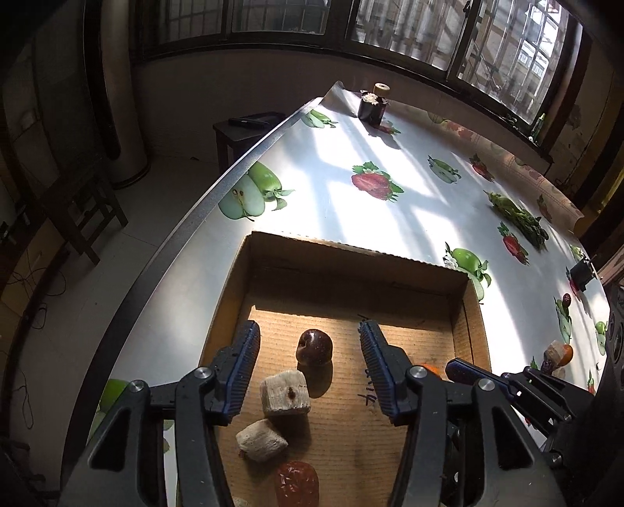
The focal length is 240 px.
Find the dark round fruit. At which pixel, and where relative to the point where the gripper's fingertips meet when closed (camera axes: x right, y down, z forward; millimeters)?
[314, 347], offset (2, 20, 19)

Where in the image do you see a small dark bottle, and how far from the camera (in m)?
(373, 103), 0.412 m

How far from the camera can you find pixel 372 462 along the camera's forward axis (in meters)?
0.121

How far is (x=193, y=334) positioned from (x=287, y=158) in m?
0.240

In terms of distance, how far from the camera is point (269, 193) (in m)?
0.253

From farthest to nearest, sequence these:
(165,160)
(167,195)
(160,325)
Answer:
(165,160), (167,195), (160,325)

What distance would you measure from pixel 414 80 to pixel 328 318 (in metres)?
1.188

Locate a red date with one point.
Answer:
(296,484)

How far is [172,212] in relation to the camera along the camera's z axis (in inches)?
47.97

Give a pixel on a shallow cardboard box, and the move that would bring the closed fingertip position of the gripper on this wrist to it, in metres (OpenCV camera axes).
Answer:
[351,250], offset (0.031, -0.044, 0.052)

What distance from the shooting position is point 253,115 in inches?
40.09

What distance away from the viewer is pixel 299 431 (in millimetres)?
132

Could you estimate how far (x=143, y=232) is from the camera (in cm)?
110.3

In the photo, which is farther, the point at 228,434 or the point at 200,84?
the point at 200,84

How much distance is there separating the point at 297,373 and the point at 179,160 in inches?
74.64

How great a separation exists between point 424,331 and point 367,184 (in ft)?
0.674

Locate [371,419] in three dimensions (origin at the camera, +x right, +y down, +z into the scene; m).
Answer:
(0.043, 0.112, 0.141)

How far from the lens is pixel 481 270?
9.73 inches

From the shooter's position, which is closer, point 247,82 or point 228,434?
point 228,434

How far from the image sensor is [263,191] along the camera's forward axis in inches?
9.76

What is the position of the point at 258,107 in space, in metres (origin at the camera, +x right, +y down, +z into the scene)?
(-0.292, -0.870, 1.114)
